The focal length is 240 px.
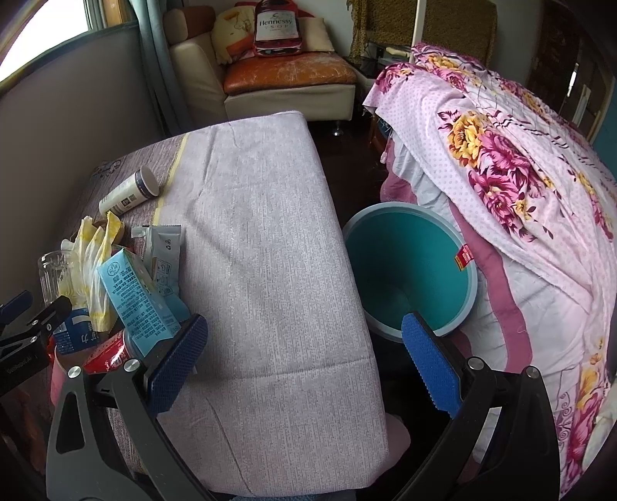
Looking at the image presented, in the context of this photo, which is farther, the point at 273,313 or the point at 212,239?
the point at 212,239

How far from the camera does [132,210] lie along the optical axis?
0.321 metres

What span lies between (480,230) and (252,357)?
38.4 cm

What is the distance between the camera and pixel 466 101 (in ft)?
1.268

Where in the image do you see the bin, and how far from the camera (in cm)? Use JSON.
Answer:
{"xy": [409, 269], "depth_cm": 47.6}

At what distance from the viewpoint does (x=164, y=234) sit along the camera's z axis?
258 mm

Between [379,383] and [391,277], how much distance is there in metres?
0.345

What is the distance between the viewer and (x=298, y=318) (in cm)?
23.0

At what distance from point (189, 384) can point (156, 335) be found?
0.067 meters

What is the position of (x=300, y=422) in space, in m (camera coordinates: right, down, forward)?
(-0.003, 0.160, 0.176)

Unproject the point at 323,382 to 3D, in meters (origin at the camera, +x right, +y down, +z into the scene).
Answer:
(0.018, 0.125, 0.196)

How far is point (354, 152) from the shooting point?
1.195m

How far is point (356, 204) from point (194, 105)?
904 millimetres

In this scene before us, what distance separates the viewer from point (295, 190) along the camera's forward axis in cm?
32.2

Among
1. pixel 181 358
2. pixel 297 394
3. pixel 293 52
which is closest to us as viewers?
pixel 181 358

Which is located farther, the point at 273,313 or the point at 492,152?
the point at 492,152

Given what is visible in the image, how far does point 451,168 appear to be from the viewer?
0.398 metres

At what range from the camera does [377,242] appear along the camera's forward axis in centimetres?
43.9
